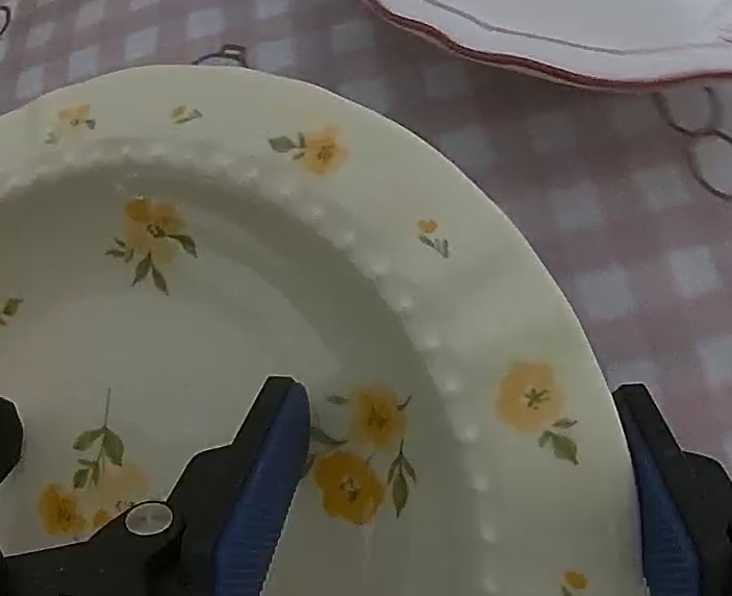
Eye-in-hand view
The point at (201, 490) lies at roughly 3.5 inches from the camera.
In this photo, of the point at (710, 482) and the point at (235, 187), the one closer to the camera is the point at (710, 482).
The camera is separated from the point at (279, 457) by 4.1 inches.
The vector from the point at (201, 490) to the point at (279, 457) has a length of 0.7 inches.
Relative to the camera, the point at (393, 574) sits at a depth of 4.3 inches.
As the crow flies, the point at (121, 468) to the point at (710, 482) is 4.6 inches.
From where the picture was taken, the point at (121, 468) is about 5.2 inches away.
